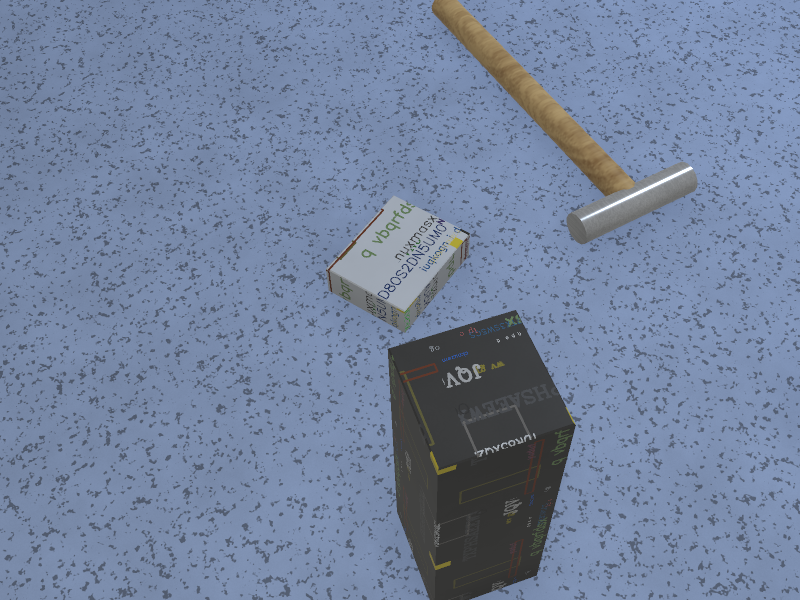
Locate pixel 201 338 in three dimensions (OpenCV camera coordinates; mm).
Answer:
(-149, 29, 725)

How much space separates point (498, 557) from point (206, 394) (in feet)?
0.828

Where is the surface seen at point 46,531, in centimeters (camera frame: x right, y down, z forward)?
(-23.3, 15.3, 63.7)

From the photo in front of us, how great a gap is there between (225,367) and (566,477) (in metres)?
0.257

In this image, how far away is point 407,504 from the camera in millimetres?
576

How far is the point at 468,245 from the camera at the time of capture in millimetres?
753

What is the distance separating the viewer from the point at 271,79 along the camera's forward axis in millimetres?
894

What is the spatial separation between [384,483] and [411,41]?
45.9cm

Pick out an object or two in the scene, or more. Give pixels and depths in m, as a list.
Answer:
- box (476, 454): 0.444 m

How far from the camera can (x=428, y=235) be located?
0.742 m

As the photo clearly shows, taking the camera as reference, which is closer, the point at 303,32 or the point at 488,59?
the point at 488,59

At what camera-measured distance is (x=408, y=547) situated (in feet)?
2.050

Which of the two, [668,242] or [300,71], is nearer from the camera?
[668,242]

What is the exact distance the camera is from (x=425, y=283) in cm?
71.5

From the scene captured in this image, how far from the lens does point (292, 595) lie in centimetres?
60.8

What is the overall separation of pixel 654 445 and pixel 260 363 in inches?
11.28

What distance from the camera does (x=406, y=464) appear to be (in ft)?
1.746

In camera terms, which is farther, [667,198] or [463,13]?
[463,13]
